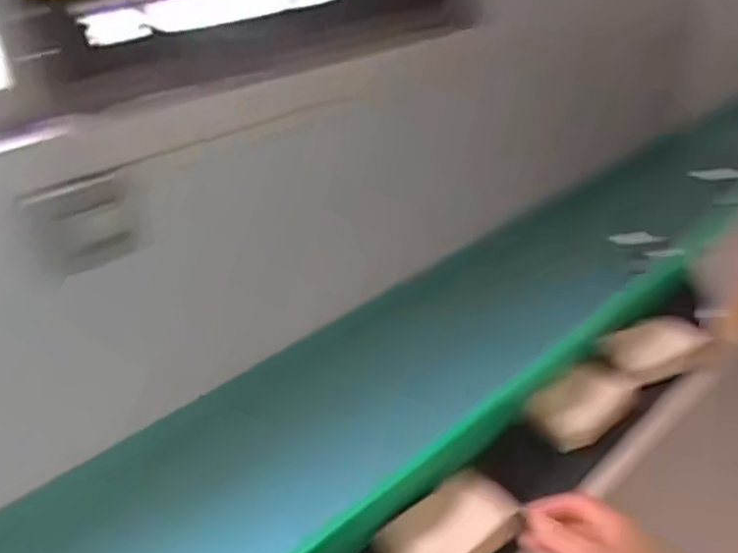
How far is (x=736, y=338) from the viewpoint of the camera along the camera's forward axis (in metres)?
0.842

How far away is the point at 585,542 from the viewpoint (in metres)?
0.495

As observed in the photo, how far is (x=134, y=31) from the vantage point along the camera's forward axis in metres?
1.618

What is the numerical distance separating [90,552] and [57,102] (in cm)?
114.2

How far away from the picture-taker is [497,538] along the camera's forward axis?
1.942 feet

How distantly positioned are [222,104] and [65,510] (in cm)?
111.9

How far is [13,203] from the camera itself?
4.480 feet

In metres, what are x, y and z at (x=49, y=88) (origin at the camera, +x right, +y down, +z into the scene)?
(-0.783, -0.461, 1.700)

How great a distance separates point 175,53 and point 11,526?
1.133 m

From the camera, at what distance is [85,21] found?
1.592 m

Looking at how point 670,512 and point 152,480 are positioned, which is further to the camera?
point 152,480

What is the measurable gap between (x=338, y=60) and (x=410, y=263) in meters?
0.613

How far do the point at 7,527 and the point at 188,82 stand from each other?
114.5 cm

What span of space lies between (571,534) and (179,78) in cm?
157.0

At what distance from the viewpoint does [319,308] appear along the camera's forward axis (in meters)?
1.838

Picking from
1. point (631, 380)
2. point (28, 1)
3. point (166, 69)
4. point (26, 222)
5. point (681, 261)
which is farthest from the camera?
point (166, 69)

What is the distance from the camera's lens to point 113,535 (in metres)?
1.069

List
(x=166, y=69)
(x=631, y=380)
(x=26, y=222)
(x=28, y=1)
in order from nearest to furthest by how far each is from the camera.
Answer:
(x=631, y=380) < (x=26, y=222) < (x=28, y=1) < (x=166, y=69)

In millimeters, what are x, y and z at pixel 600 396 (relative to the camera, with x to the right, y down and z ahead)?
(265, 137, 755)

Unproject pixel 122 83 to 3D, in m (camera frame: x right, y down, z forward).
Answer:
(-0.620, -0.486, 1.735)

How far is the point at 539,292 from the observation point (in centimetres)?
187.6

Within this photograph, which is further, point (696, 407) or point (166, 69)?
point (166, 69)

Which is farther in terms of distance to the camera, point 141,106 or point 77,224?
point 141,106
